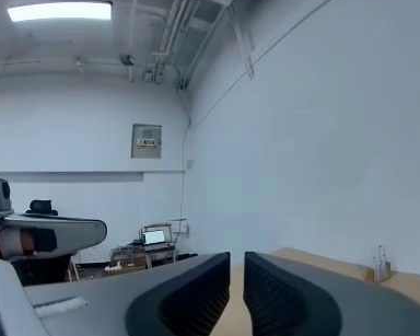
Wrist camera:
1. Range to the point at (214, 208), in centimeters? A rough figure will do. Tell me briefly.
From the viewpoint of this photo, the point at (214, 208) is 173 centimeters away.
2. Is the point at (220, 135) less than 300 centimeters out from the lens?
Yes.
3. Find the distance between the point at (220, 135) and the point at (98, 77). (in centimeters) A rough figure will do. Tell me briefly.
Going straight from the point at (220, 135) to the point at (98, 77) covers 223 centimeters.
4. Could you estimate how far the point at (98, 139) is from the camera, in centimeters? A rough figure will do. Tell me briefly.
The point at (98, 139) lies at roughly 220 centimeters from the camera.
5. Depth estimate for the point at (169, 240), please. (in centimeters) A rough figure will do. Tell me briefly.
The estimated depth of the point at (169, 240) from the camera is 208 centimeters.
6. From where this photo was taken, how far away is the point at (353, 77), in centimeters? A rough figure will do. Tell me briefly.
The point at (353, 77) sits 50 centimeters from the camera.
